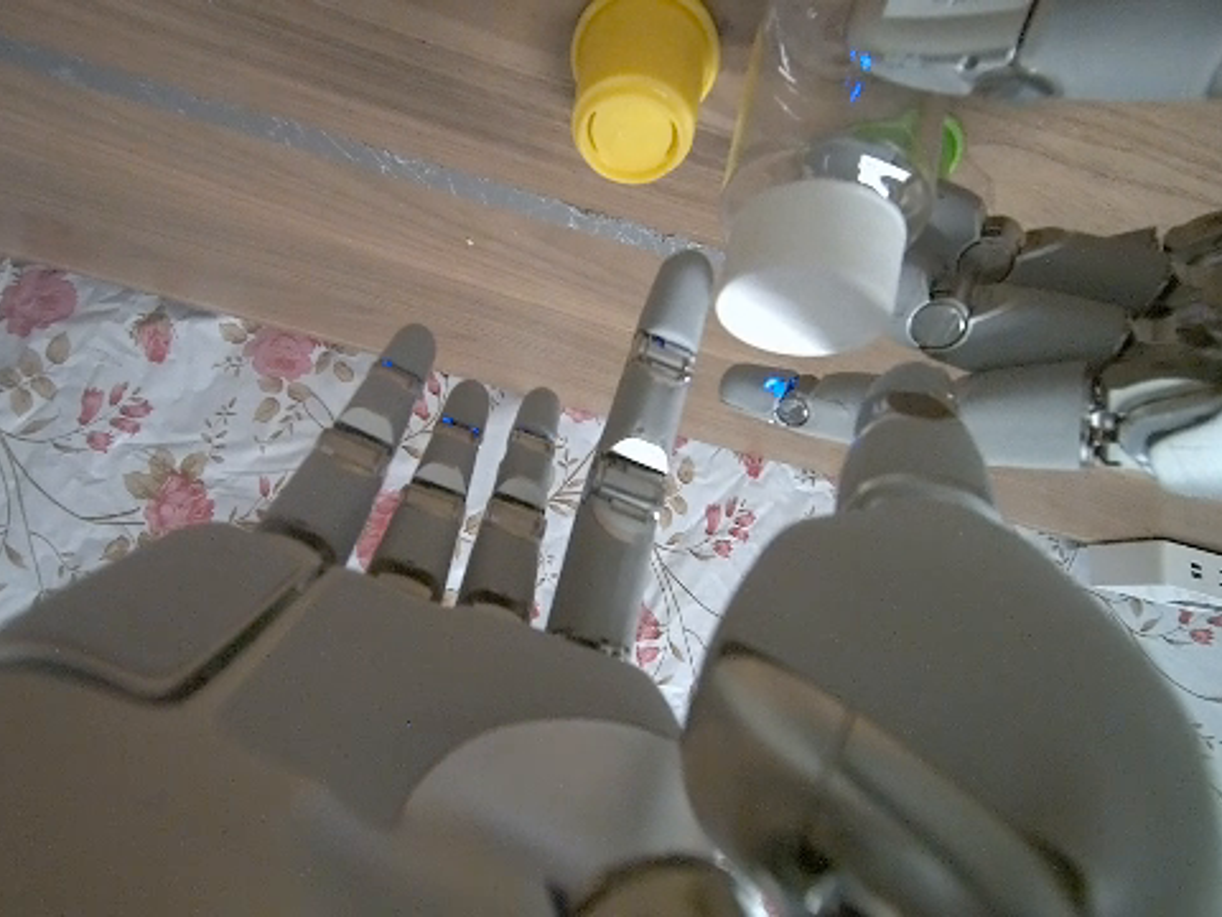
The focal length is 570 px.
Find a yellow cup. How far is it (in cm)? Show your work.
Location: (647, 82)
Opposite edges: (576, 92), (709, 92)
Size in pixels = 709 − 576 = 133 px
Actual size ≈ 4.6 cm
Depth = focal length × actual size ÷ size in pixels = 570 × 4.6 ÷ 133 = 19.7 cm
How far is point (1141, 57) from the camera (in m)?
0.093
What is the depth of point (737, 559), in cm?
56.6
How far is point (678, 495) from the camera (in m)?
0.567
